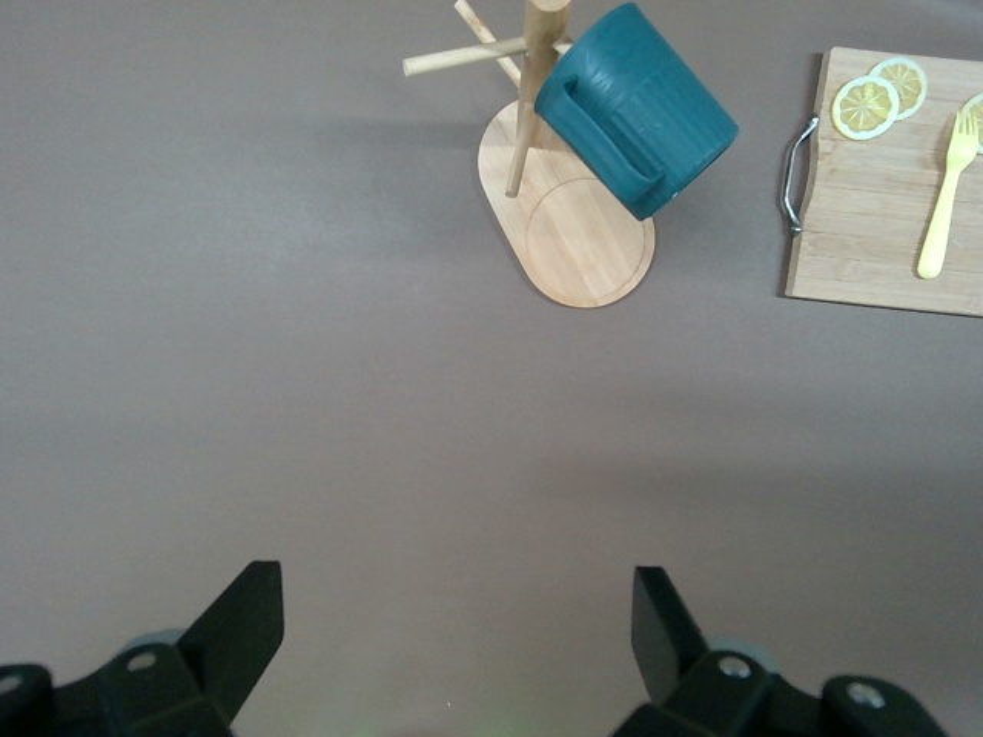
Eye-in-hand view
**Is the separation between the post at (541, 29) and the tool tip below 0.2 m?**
no

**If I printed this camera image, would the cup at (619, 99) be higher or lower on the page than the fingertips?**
higher

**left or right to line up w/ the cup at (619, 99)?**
right

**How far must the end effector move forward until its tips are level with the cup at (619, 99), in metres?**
about 0.131 m

